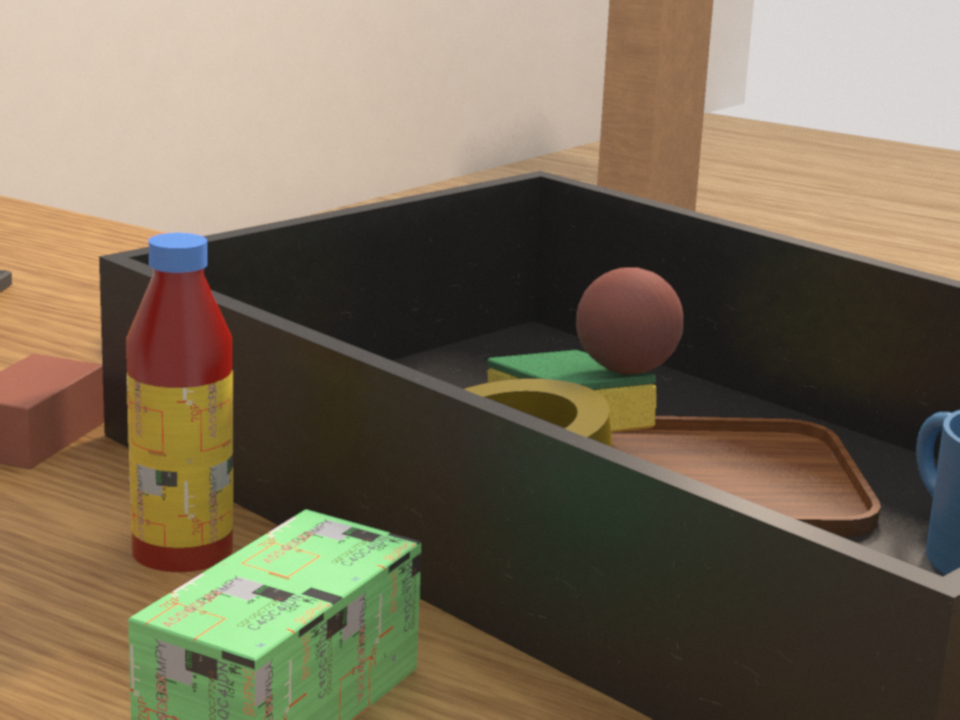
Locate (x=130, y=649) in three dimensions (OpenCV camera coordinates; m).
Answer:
(-0.151, 0.125, 0.755)

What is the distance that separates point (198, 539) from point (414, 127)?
3.83 meters

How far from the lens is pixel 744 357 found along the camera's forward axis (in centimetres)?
123.3

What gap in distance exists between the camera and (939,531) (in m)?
0.98

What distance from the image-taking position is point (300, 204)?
4417 millimetres

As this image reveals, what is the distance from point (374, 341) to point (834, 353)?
325 mm

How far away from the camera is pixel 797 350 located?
1.20 meters

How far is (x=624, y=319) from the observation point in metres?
1.06

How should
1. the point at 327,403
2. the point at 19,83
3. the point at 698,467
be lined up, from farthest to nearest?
1. the point at 19,83
2. the point at 698,467
3. the point at 327,403

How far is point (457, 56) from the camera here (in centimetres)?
478.2

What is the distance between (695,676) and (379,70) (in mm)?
3863

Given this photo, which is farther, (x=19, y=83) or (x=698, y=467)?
(x=19, y=83)

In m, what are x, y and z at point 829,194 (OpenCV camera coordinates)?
(0.980, -0.464, 4.900)

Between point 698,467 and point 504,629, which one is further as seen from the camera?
point 698,467

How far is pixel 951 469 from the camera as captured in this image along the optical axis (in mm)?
962

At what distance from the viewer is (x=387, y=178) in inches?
183.74

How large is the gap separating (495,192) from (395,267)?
0.11 meters
